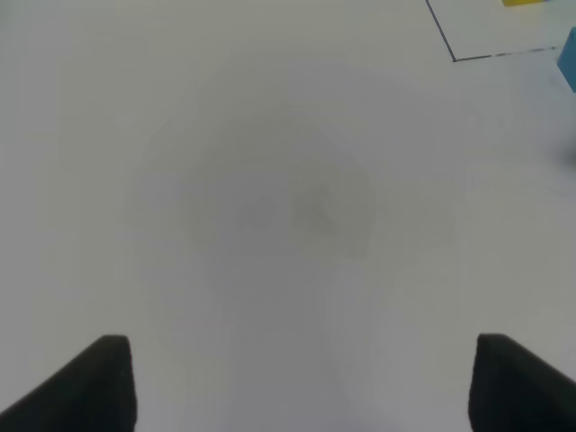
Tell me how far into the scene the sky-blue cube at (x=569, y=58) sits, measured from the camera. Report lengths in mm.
The depth is 479mm.
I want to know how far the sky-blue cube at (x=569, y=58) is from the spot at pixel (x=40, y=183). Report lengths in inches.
I get 18in.
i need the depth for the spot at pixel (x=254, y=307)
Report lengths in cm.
It's roughly 38cm from the lens.
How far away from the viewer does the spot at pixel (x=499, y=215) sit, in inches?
16in from the camera.
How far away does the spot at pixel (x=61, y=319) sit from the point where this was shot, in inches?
15in from the camera.
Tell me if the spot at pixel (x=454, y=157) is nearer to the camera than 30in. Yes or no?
yes
